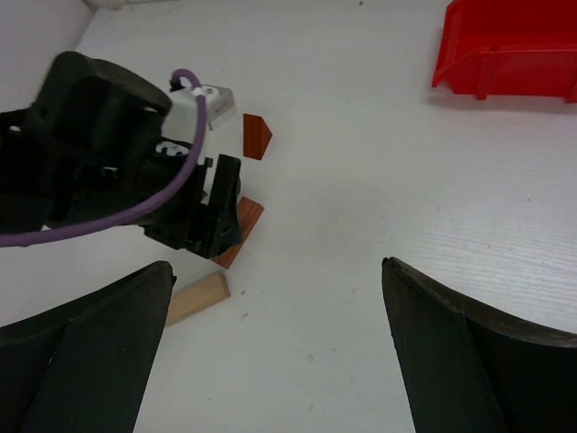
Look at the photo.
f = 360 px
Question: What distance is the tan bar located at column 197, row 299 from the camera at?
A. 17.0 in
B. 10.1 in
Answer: A

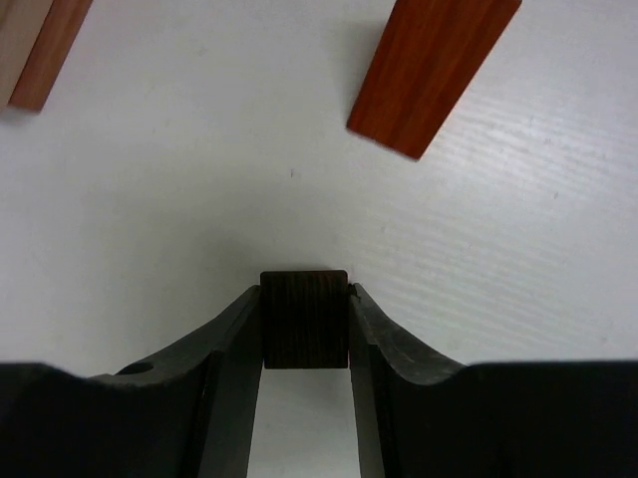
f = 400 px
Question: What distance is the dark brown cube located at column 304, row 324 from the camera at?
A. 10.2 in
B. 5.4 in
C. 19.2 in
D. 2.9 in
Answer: B

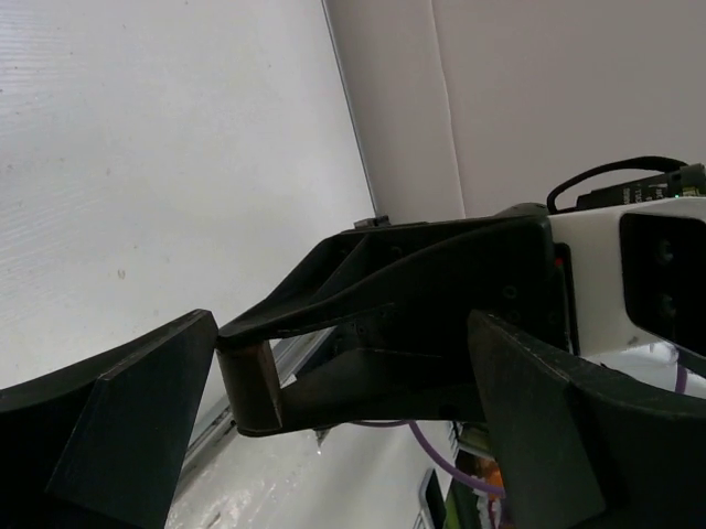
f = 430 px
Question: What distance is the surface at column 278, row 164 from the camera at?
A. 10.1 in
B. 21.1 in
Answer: B

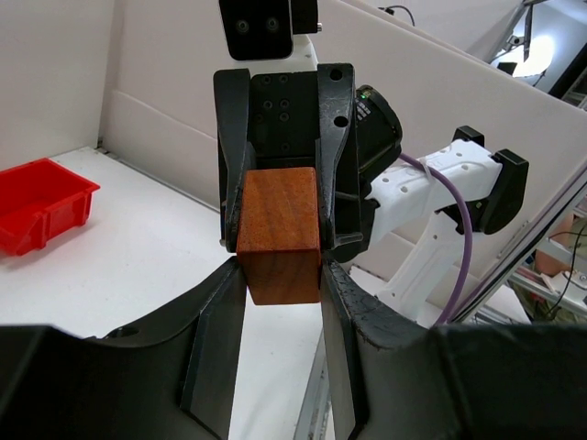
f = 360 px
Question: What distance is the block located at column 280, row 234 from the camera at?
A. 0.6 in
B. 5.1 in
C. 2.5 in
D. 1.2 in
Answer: B

